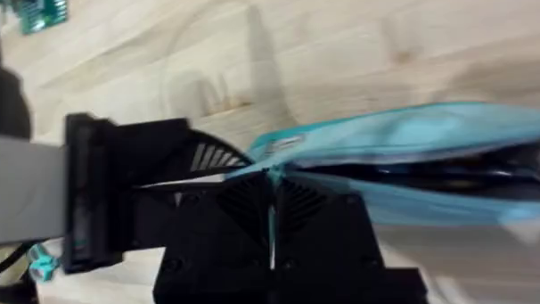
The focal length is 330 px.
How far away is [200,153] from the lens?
23.4 cm

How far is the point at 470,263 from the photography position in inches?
10.69

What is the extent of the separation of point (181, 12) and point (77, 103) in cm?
27.8

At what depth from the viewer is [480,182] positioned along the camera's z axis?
226 millimetres

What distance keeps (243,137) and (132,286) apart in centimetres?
33.2

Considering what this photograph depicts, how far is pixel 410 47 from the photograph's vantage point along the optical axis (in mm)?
280

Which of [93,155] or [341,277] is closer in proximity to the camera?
[341,277]

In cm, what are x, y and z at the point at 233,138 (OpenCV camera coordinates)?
(-4.4, -1.6, 39.0)

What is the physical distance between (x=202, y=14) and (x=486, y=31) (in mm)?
299

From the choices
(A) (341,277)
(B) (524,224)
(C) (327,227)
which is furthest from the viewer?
(B) (524,224)

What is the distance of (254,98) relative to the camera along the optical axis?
36.9cm

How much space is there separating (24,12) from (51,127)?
0.232 m

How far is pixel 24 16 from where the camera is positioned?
2.053 ft

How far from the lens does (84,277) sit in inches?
23.65

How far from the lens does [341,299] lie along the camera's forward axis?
0.097 metres

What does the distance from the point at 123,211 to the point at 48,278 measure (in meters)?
0.624

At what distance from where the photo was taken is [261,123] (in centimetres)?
36.7

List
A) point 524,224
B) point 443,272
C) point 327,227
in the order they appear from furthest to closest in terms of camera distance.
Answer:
point 443,272 → point 524,224 → point 327,227

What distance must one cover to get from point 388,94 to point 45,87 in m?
0.629

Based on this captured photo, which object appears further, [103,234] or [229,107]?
[229,107]

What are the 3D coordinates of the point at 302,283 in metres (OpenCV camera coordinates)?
(0.010, 0.042, 0.103)

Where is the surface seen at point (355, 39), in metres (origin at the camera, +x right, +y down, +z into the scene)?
(0.080, -0.105, 0.304)

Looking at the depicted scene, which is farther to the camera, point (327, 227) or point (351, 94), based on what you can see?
point (351, 94)
